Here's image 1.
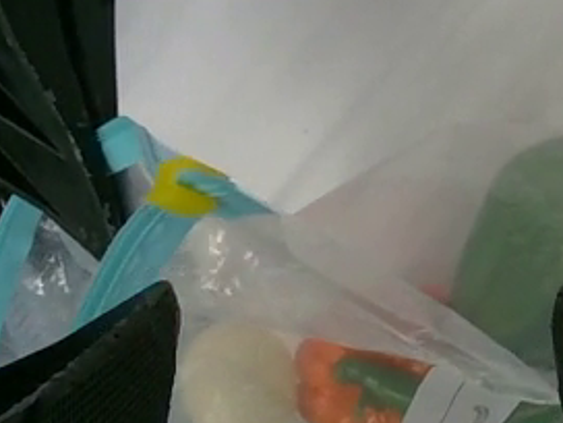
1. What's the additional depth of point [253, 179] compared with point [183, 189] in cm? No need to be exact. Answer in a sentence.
The additional distance from the camera to point [253, 179], beyond point [183, 189], is 28 cm.
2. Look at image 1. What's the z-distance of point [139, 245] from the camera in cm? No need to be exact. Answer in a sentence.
The estimated depth of point [139, 245] from the camera is 21 cm.
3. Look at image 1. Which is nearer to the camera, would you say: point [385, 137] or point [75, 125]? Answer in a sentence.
Looking at point [385, 137] and point [75, 125], the camera sits closer to point [75, 125].
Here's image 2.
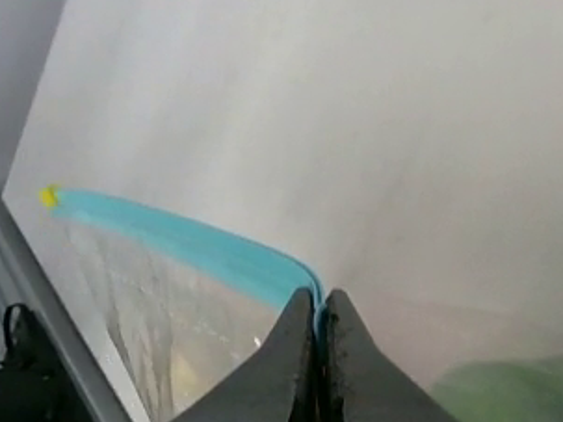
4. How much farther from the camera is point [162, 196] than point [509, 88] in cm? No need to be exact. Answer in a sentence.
Along the optical axis, point [162, 196] is offset behind point [509, 88] by 22 cm.
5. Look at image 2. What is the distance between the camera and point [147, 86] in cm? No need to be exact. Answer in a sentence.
By my estimate, point [147, 86] is 60 cm from the camera.
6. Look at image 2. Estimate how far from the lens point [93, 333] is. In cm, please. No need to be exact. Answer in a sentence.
By my estimate, point [93, 333] is 60 cm from the camera.
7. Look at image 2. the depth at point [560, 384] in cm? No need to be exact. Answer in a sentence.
The depth at point [560, 384] is 29 cm.
